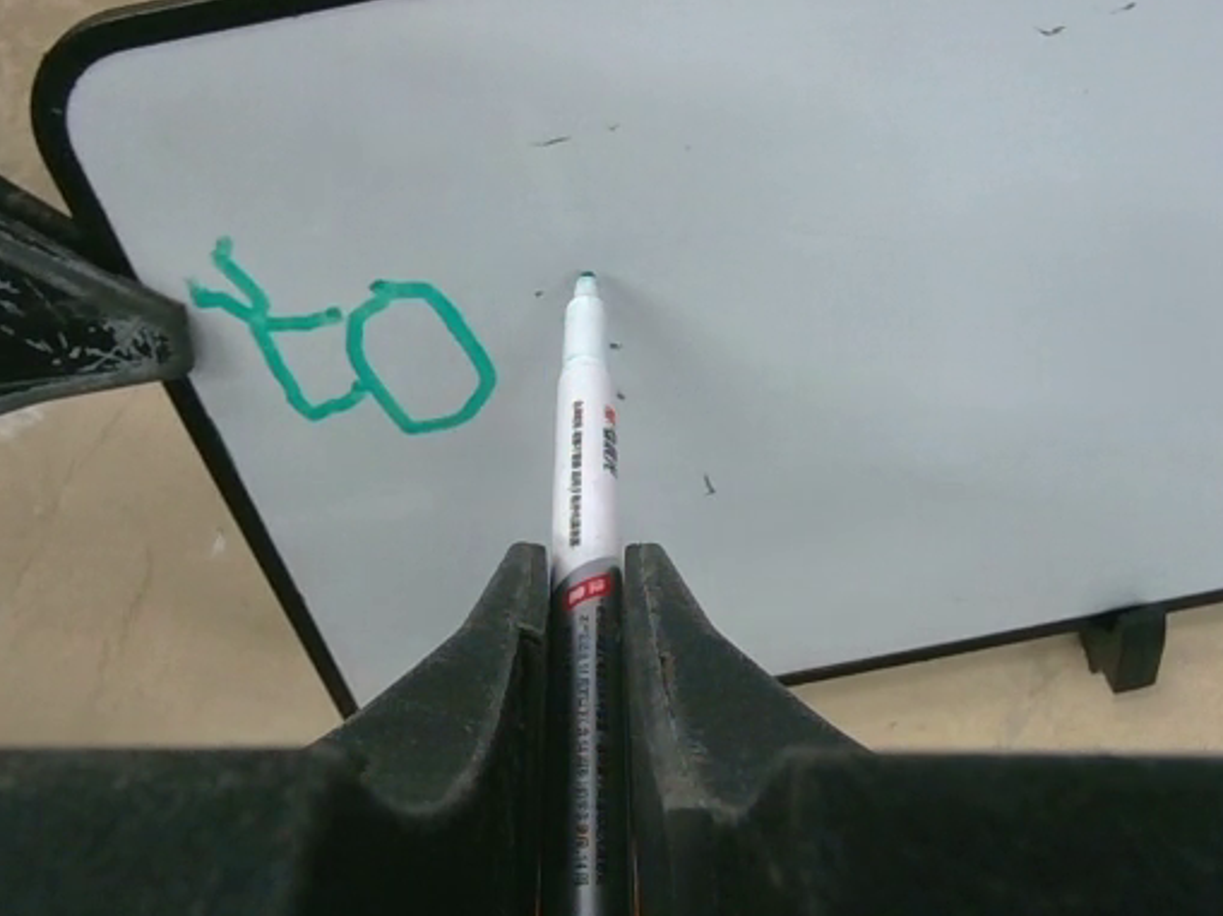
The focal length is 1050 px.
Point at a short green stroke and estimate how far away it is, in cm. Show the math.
Location: (246, 304)
Edges: (243, 324), (496, 380)
Apparent span = √((496 - 243)² + (380 - 324)²) = 259 px
Actual span ≈ 5.2 cm
Distance from the camera = focal length × actual span / apparent span = 1050 × 5.2 / 259 = 21.1 cm
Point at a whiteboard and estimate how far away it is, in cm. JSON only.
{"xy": [1036, 167], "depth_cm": 20.3}
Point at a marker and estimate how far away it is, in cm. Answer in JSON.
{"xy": [585, 864], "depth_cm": 10.3}
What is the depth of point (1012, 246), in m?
0.214
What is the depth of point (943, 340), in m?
0.228
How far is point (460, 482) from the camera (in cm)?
23.9
